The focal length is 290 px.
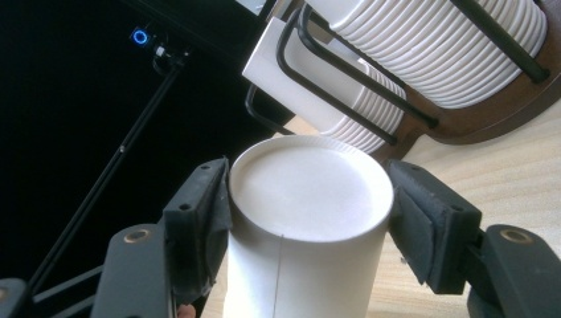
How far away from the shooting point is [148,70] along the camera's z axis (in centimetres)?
160.4

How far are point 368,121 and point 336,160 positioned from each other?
14.4 cm

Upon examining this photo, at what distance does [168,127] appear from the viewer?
5.139 feet

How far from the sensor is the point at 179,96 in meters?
1.582

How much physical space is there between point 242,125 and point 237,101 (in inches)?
5.65

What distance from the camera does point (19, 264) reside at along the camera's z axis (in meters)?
1.341

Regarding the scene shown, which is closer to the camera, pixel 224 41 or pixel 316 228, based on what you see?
pixel 316 228

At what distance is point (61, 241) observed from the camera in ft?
4.513

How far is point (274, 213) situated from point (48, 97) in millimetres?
1816

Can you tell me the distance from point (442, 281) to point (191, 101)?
5.412ft

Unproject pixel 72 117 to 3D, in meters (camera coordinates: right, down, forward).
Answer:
(-1.065, -0.213, 1.462)

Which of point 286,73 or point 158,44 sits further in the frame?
point 158,44

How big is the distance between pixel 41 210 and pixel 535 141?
1.809m

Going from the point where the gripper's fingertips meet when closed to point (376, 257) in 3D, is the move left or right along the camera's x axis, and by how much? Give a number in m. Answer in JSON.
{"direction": "right", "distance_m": 0.018}

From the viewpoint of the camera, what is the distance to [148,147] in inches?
60.52

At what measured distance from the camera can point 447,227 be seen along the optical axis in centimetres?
6.5

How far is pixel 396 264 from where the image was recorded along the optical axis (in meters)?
0.193

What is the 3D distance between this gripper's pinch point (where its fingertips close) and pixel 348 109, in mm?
125

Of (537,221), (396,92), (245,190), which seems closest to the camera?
(245,190)

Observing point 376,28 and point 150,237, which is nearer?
point 150,237

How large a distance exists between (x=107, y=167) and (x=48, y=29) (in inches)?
29.66

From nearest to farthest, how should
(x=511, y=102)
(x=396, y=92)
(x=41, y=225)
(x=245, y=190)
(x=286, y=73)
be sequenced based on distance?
(x=245, y=190), (x=511, y=102), (x=286, y=73), (x=396, y=92), (x=41, y=225)

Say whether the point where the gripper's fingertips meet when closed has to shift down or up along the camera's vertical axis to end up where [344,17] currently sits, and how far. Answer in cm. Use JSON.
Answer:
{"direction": "up", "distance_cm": 8.6}

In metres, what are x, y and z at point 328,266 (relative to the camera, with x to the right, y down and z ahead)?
(0.012, 0.026, 0.070)

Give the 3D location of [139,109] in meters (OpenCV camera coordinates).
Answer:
(-0.770, -0.272, 1.571)

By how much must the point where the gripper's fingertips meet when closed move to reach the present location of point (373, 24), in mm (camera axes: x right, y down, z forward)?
(42, -79, 43)

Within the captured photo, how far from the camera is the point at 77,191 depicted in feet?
4.732
